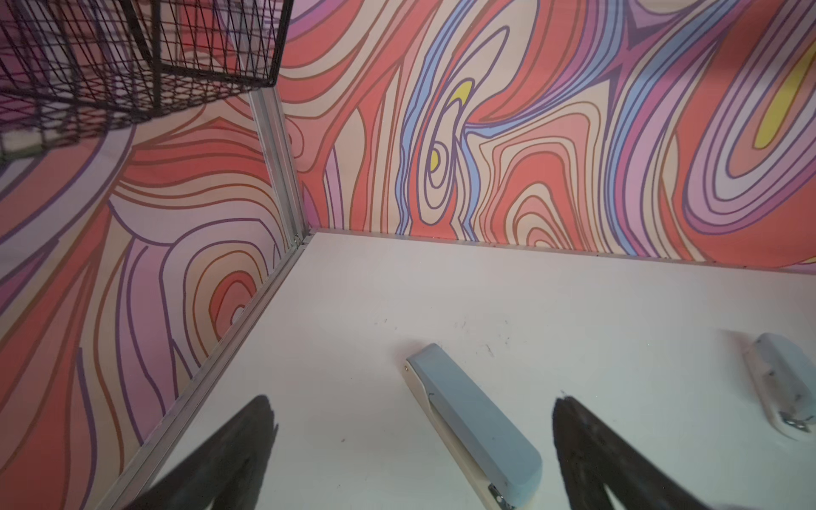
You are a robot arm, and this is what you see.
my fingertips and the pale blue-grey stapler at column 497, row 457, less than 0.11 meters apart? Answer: No
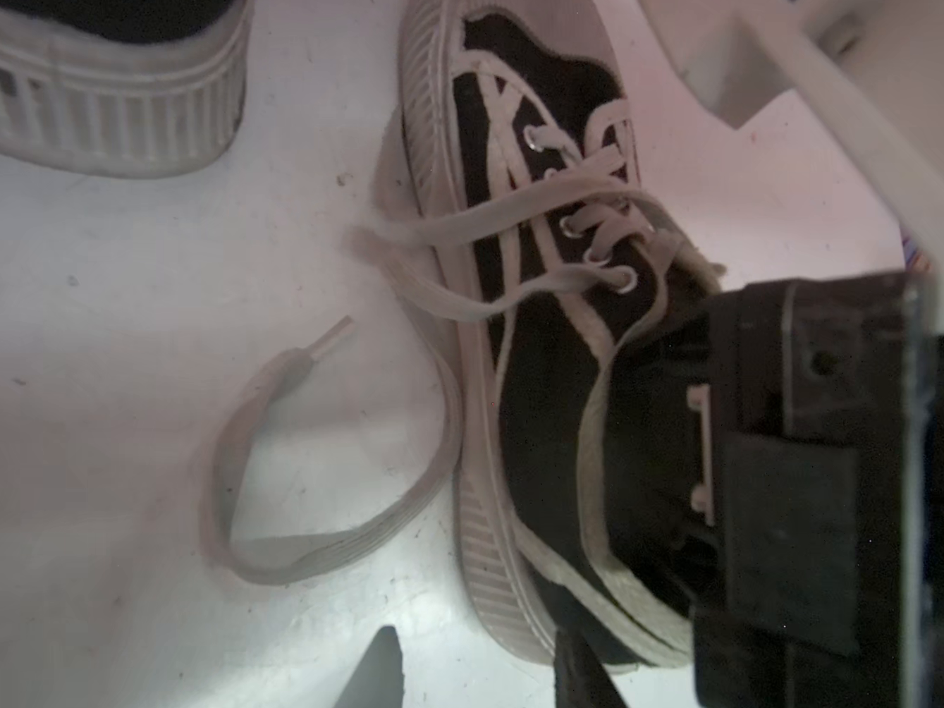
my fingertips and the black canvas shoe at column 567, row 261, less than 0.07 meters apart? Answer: No
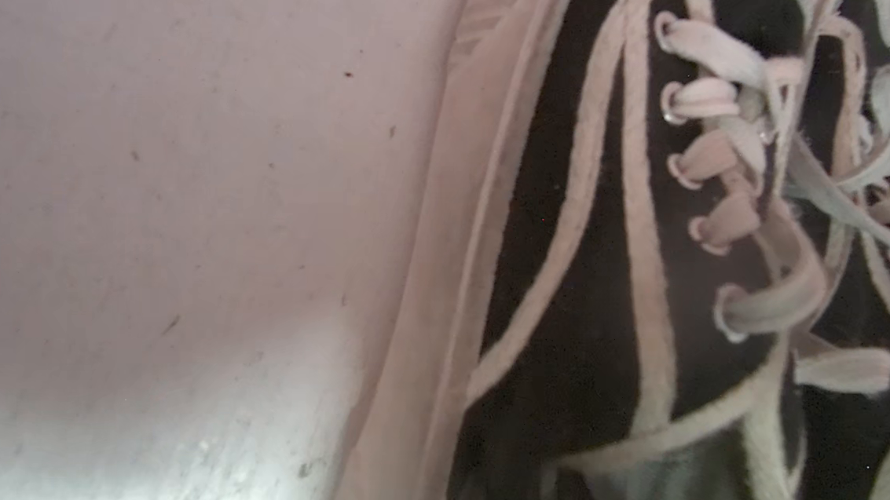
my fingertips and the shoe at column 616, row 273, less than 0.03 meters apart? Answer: No
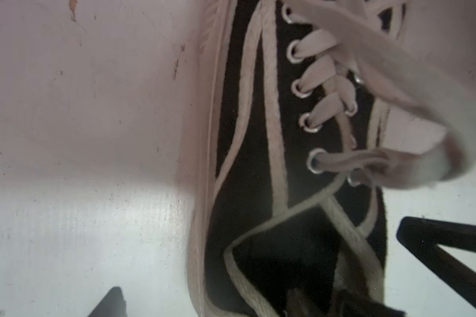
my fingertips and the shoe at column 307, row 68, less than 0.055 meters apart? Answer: No
